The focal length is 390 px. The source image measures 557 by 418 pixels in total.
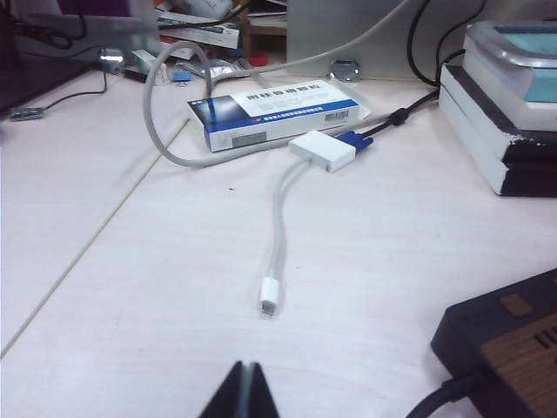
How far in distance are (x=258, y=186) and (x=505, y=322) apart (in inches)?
8.95

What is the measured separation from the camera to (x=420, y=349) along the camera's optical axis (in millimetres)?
235

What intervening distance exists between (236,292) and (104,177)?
0.657 ft

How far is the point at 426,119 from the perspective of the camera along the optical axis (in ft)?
1.594

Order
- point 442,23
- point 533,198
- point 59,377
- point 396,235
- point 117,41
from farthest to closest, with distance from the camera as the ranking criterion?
point 117,41, point 442,23, point 533,198, point 396,235, point 59,377

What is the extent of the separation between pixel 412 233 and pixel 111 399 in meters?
0.235

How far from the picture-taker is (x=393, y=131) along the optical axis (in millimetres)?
462

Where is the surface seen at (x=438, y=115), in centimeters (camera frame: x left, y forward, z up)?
(-19.0, 49.5, 11.8)

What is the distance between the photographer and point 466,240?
31.1 cm

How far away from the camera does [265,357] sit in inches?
9.06

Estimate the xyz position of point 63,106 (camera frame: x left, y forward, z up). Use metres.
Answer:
(0.289, 0.515, 0.134)

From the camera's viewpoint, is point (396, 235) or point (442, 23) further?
point (442, 23)

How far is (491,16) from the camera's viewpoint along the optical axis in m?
0.504

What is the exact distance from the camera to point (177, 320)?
0.250 m

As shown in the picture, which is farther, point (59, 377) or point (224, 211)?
point (224, 211)

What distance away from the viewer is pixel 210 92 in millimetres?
493

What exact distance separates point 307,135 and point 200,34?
327 millimetres

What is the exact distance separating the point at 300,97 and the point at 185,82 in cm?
20.4

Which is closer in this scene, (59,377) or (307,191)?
(59,377)

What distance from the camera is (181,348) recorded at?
9.21 inches

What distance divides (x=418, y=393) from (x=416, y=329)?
41 mm

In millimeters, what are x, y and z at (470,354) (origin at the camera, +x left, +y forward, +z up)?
(-94, 202, -74)

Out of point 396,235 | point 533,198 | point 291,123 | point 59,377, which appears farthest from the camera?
point 291,123
